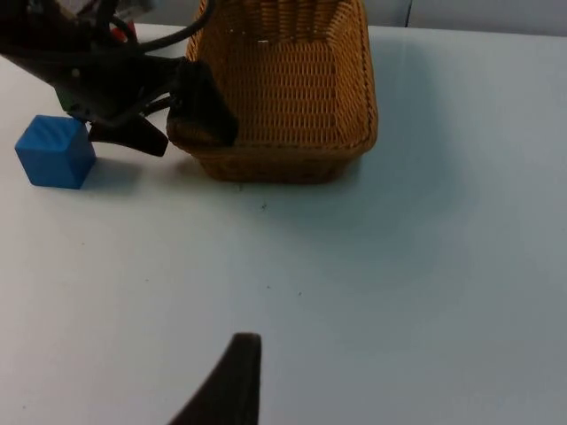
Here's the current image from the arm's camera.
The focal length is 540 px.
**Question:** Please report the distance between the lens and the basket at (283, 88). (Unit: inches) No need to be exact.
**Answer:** That's 25 in.

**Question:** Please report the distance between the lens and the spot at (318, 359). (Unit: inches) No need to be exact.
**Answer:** That's 16 in.

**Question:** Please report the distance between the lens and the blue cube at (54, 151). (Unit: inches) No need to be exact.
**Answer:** That's 20 in.

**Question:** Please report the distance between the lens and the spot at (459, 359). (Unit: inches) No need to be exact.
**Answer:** That's 16 in.

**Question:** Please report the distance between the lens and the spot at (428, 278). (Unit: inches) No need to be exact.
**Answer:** That's 18 in.

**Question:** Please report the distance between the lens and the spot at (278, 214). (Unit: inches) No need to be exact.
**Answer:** That's 20 in.

